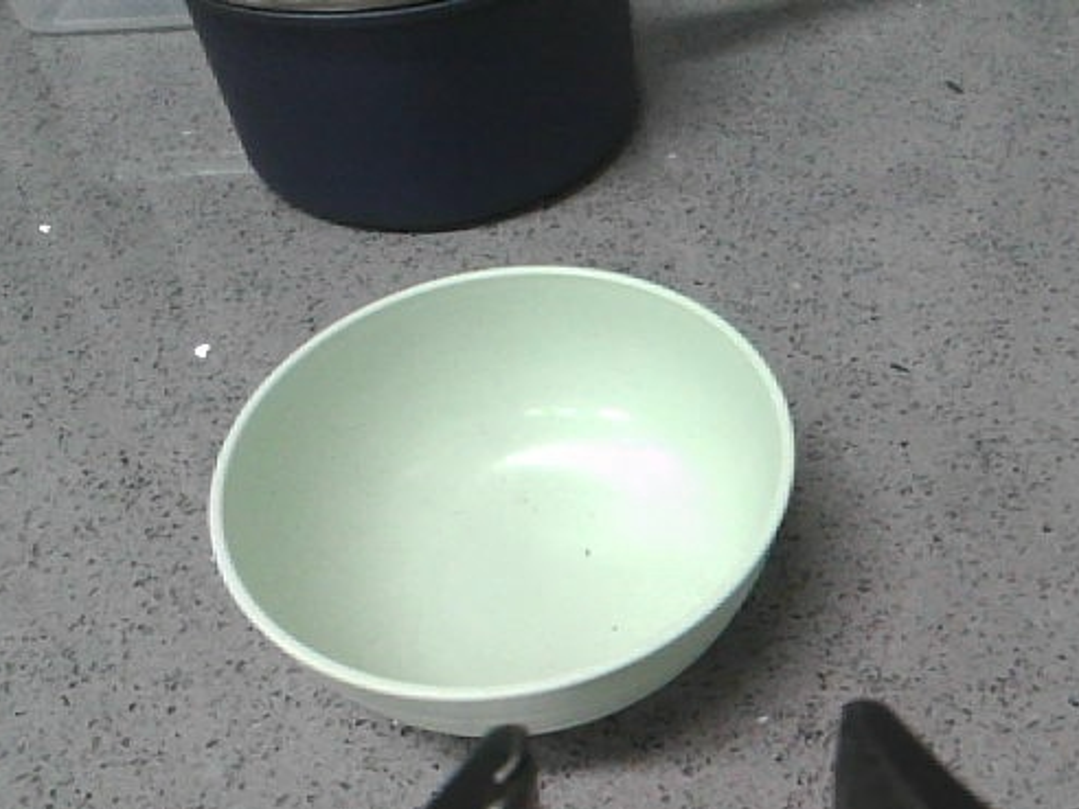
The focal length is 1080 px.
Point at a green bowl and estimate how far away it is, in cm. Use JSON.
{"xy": [498, 503], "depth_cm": 31.3}
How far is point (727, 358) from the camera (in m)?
0.279
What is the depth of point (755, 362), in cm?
27.0
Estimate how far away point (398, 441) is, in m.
0.305
